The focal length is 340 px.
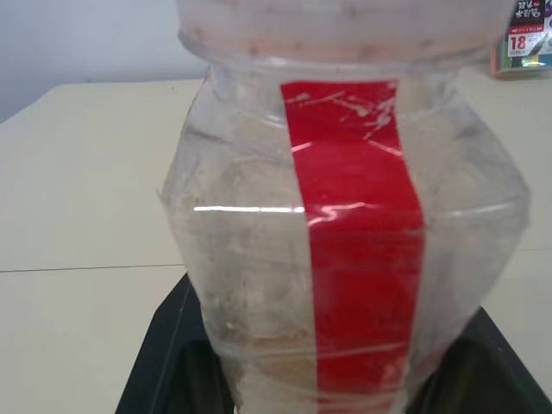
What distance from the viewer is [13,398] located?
0.170 meters

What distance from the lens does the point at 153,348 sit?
6.2 centimetres

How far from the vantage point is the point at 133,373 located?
61mm

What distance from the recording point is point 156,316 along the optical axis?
69mm

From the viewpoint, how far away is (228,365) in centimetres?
7.0
